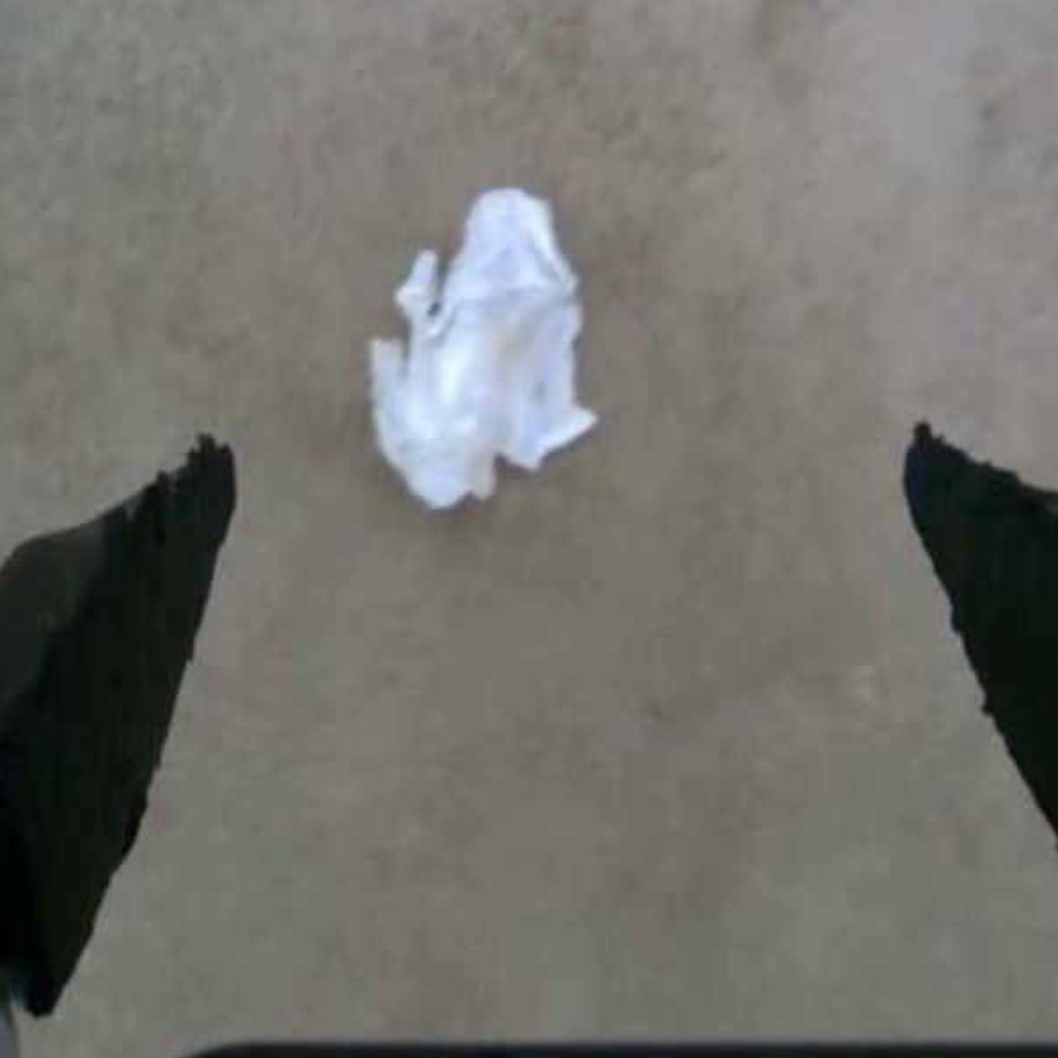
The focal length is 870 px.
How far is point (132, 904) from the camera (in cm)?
31.9
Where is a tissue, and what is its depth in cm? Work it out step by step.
Pixel: (485, 348)
Edges: (368, 363), (579, 333)
Size in pixels = √((579 - 368)² + (363 - 333)²) = 213 px
Physical size ≈ 9.4 cm
Depth = focal length · physical size / size in pixels = 870 · 9.4 / 213 = 38.4 cm
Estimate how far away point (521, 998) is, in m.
0.328
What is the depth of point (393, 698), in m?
0.349
